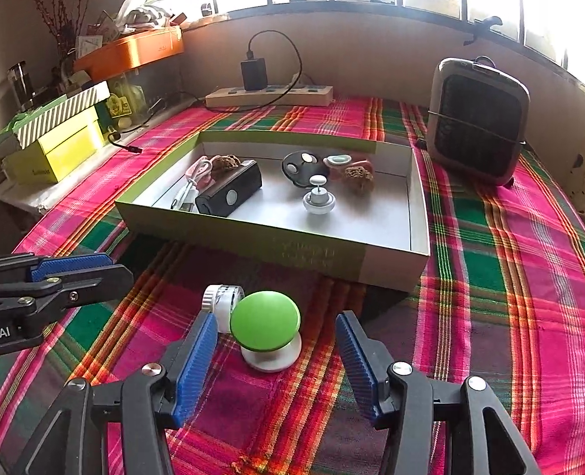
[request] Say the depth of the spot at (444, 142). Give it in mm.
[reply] 255 millimeters from the camera.
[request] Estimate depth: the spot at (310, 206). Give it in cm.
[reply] The spot at (310, 206) sits about 21.0 centimeters away.
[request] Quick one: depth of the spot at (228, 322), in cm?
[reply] It's about 13.1 centimeters away.
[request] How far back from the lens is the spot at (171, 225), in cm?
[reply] I'd estimate 18.8 centimeters.
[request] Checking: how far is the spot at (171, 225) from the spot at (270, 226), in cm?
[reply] roughly 8.3 centimeters
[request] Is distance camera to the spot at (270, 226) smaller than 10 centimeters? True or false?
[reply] false
